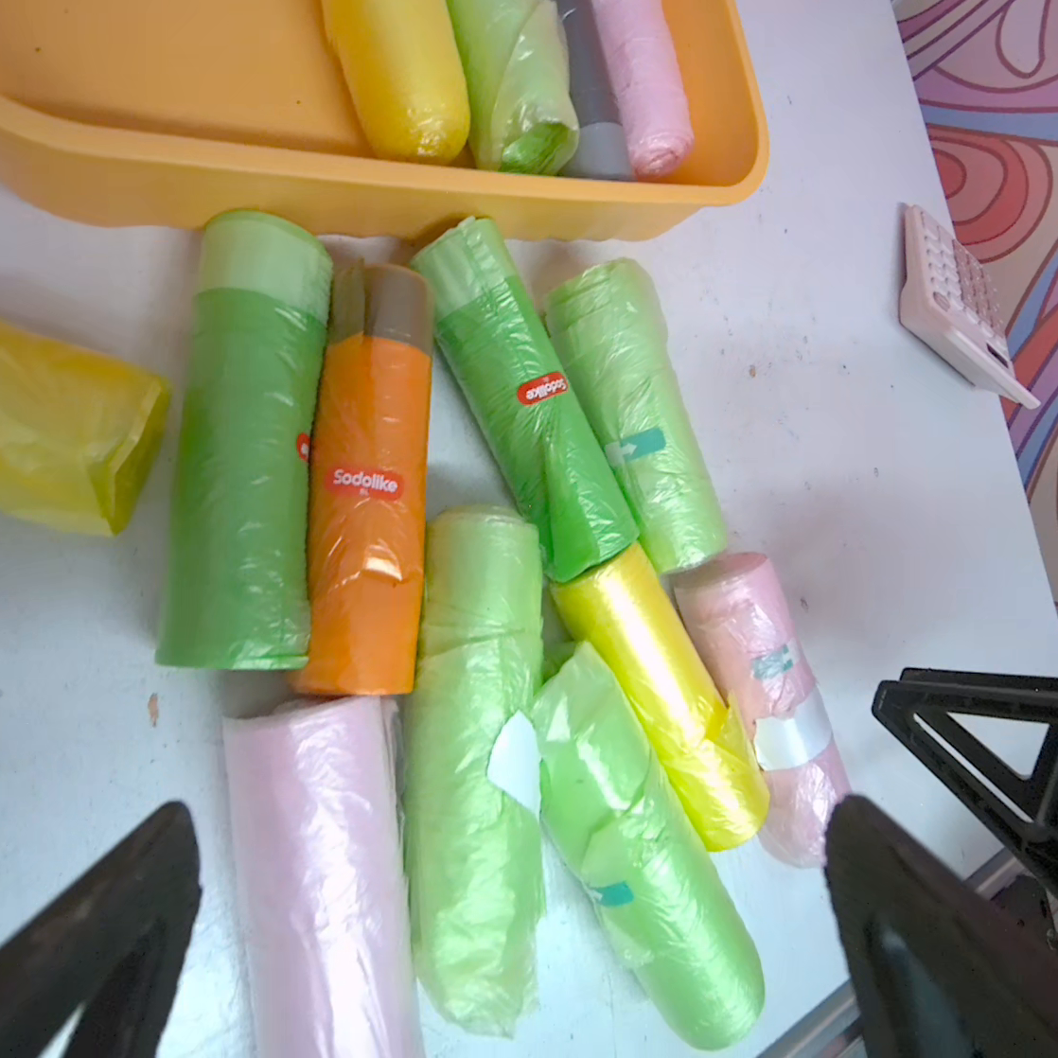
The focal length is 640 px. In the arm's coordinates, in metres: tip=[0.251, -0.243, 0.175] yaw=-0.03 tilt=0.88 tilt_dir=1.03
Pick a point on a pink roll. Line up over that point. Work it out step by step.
Pink roll: at (308, 760)
Where the gripper would land: (309, 751)
Error right in the picture: about 0.000 m
Error up in the picture: about -0.002 m
Picture right, in the arm's axes = (cos(yaw), sin(yaw)) = (cos(-0.03), sin(-0.03)) = (1.000, -0.030)
Picture up, in the arm's axes = (-sin(yaw), cos(yaw)) = (0.030, 1.000)
Move = error right * picture right + error up * picture up = 0.000 * (1.000, -0.030) + (-0.002) * (0.030, 1.000) = (0.000, -0.002) m
Target = tip + move = (0.251, -0.243) + (0.000, -0.002) = (0.251, -0.245) m
Distance to move = sqrt(0.000^2 + (-0.002)^2) = 0.002 m
Lined up before moving (within 0.02 m)? 0.002 < 0.02, so yes
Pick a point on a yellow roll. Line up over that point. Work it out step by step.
Yellow roll: at (618, 610)
Where the gripper would land: (309, 751)
Error right in the picture: about 0.126 m
Error up in the picture: about 0.044 m
Picture right, in the arm's axes = (cos(yaw), sin(yaw)) = (cos(-0.03), sin(-0.03)) = (1.000, -0.030)
Picture up, in the arm's axes = (-sin(yaw), cos(yaw)) = (0.030, 1.000)
Move = error right * picture right + error up * picture up = 0.126 * (1.000, -0.030) + 0.044 * (0.030, 1.000) = (0.127, 0.040) m
Target = tip + move = (0.251, -0.243) + (0.127, 0.040) = (0.378, -0.203) m
Distance to move = sqrt(0.127^2 + 0.040^2) = 0.133 m
Lined up before moving (within 0.02 m)? 0.133 >= 0.02, so no
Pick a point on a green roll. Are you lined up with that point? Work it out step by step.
Green roll: at (233, 602)
Where the gripper would land: (309, 751)
Error right in the picture: about -0.024 m
Error up in the picture: about 0.041 m
Picture right, in the arm's axes = (cos(yaw), sin(yaw)) = (cos(-0.03), sin(-0.03)) = (1.000, -0.030)
Picture up, in the arm's axes = (-sin(yaw), cos(yaw)) = (0.030, 1.000)
Move = error right * picture right + error up * picture up = -0.024 * (1.000, -0.030) + 0.041 * (0.030, 1.000) = (-0.023, 0.042) m
Target = tip + move = (0.251, -0.243) + (-0.023, 0.042) = (0.228, -0.201) m
Distance to move = sqrt((-0.023)^2 + 0.042^2) = 0.048 m
Lined up (within 0.02 m)? 0.048 >= 0.02, so no
